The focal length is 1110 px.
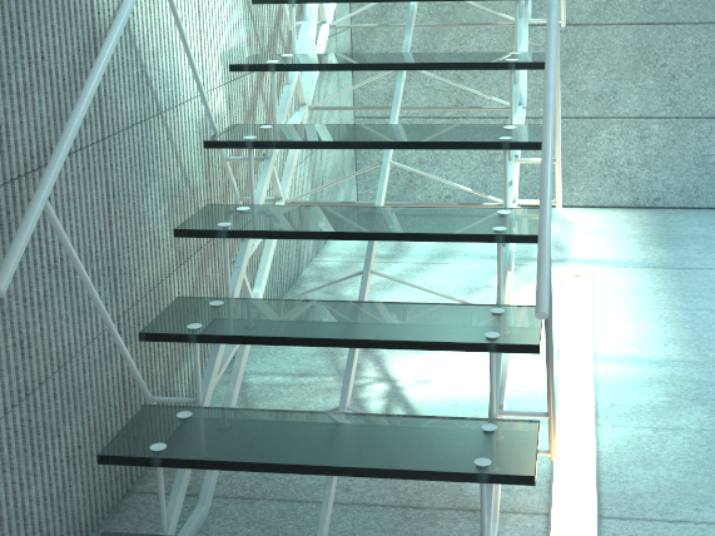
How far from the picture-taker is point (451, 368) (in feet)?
10.5

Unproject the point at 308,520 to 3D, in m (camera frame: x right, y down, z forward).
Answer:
(-0.10, 0.54, 2.45)

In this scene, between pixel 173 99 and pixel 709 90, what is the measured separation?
2704mm

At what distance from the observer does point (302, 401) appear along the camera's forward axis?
3.03m

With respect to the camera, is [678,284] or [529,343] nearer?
[529,343]

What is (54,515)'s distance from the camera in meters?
2.25

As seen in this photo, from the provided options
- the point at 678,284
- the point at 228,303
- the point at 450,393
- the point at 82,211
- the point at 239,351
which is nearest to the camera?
the point at 82,211

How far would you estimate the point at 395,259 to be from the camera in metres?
4.24

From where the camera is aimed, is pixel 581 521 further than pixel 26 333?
Yes

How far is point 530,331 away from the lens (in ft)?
7.44

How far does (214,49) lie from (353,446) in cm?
137

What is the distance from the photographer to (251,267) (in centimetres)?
348

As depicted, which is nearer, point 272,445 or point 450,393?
point 272,445

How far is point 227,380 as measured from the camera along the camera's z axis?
3.20 meters

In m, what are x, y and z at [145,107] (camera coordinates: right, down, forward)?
(-0.50, -0.38, 2.61)

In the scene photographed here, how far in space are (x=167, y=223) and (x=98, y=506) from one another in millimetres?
698

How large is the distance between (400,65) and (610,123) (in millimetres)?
2195

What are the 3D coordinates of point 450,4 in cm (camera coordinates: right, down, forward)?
(40, -114, 472)

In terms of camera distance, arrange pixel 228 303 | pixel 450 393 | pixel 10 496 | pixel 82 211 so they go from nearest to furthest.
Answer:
pixel 10 496, pixel 82 211, pixel 228 303, pixel 450 393

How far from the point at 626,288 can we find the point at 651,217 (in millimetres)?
976

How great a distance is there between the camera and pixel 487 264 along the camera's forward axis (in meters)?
4.13

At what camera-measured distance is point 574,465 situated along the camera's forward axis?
262 centimetres

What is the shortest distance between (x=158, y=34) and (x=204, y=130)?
404 mm
